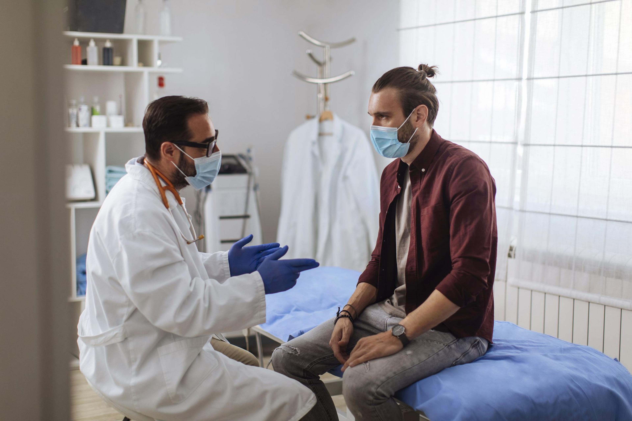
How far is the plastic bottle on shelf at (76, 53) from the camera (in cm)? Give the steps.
Edges: (76, 38), (76, 64)
Actual size: about 15.2 cm
Size in pixels = 64 - 38 = 26 px
Focal length: about 520 px
Distance from the camera = focal length * actual size / size in pixels = 520 * 15.2 / 26 = 304.0 cm
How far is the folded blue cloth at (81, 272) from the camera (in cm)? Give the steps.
Edges: (81, 255), (81, 296)
Actual size: about 24.0 cm
Size in pixels = 296 - 255 = 41 px
Distance from the camera = focal length * actual size / size in pixels = 520 * 24.0 / 41 = 304.4 cm
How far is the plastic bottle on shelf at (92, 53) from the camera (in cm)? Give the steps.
Edges: (92, 38), (92, 65)
Actual size: about 15.4 cm
Size in pixels = 65 - 38 = 27 px
Distance from the camera = focal length * actual size / size in pixels = 520 * 15.4 / 27 = 296.6 cm
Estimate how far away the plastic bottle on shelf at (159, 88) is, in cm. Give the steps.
Edges: (160, 75), (159, 98)
Actual size: about 15.1 cm
Size in pixels = sqrt((160 - 159)^2 + (98 - 75)^2) = 23 px
Distance from the camera = focal length * actual size / size in pixels = 520 * 15.1 / 23 = 341.4 cm
